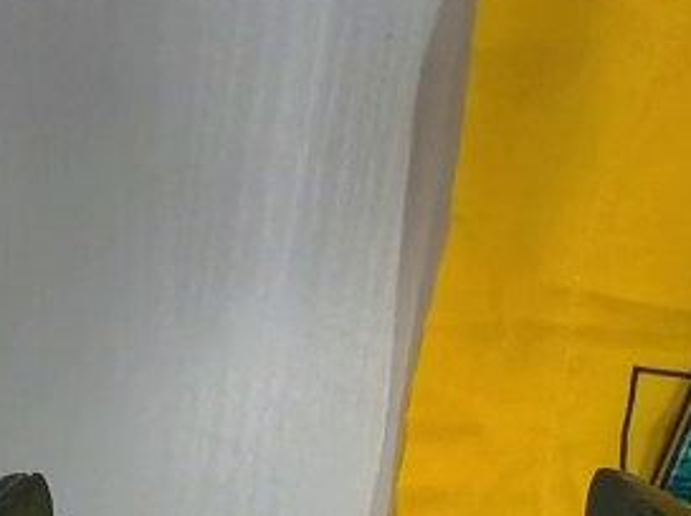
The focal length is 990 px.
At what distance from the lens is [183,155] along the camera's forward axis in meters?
0.24

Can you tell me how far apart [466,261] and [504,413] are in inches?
1.70

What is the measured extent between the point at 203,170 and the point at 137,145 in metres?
0.02

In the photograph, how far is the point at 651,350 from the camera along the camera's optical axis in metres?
0.26

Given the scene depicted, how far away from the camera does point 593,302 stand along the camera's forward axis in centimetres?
25.4

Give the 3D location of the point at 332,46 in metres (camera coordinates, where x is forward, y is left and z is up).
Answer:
(0.235, 0.003, 0.048)

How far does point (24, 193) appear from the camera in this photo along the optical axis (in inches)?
9.32

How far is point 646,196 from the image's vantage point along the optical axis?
9.76 inches

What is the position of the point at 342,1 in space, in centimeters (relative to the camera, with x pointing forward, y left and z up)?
(23.3, 0.1, 5.8)

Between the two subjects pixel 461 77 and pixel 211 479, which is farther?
pixel 211 479

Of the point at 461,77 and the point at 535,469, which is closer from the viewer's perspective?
the point at 461,77

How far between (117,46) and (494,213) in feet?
0.32

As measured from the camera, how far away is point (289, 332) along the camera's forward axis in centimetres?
25.2

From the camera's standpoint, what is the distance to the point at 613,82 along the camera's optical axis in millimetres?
240

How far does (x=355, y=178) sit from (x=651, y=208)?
0.07 metres

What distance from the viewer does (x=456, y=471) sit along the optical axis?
0.864 ft

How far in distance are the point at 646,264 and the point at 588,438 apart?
0.162ft

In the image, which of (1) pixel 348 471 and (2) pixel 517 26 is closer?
(2) pixel 517 26

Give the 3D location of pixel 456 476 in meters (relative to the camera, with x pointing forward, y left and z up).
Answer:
(0.264, -0.030, -0.059)

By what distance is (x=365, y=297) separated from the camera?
25.1cm

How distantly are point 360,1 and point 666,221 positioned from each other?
0.304ft
